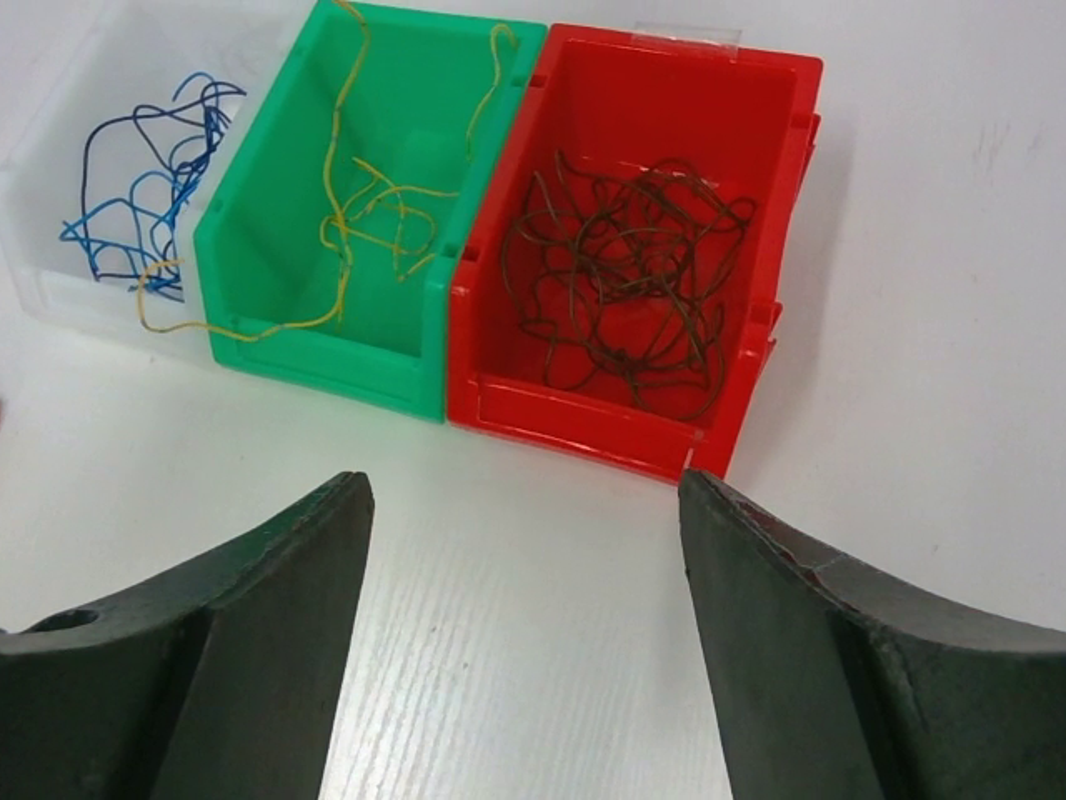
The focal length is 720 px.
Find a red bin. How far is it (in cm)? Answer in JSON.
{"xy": [652, 115], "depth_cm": 33.9}
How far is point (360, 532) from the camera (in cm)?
14.0
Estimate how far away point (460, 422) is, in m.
0.312
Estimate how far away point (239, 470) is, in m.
0.356
